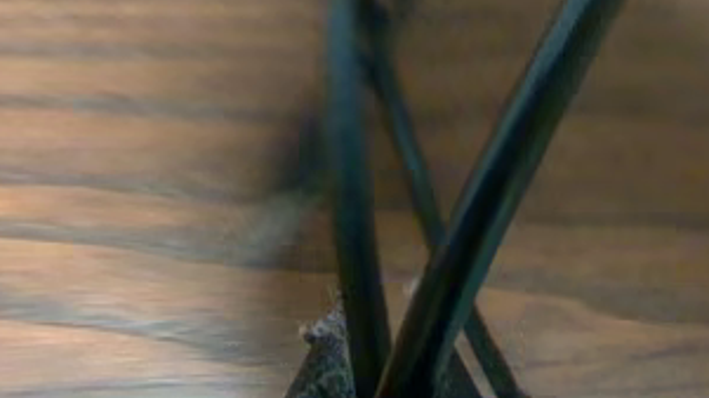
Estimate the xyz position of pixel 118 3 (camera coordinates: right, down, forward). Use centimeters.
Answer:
(-5.4, -4.5, 17.4)

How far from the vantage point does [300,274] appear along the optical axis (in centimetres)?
16.7

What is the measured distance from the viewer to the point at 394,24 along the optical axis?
17.5 centimetres

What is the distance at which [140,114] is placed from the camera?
171 millimetres

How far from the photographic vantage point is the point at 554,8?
6.90 inches

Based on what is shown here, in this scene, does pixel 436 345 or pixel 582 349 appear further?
pixel 582 349

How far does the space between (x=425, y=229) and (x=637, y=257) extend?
0.156ft

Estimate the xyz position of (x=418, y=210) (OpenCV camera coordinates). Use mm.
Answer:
(14, 2, 168)

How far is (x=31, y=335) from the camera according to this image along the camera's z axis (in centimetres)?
16.4

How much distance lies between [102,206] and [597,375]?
0.113 metres

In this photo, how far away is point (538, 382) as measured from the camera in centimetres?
16.5

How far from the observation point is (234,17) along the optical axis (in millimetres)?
174

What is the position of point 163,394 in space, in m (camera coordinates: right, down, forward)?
(-0.040, 0.040, 0.163)

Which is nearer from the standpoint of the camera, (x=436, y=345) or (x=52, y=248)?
(x=436, y=345)

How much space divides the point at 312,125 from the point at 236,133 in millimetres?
17

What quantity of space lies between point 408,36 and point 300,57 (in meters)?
0.025

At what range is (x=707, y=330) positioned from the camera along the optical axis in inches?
6.59

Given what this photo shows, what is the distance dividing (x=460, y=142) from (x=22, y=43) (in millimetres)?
102

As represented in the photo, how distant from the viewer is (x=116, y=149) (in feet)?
0.556
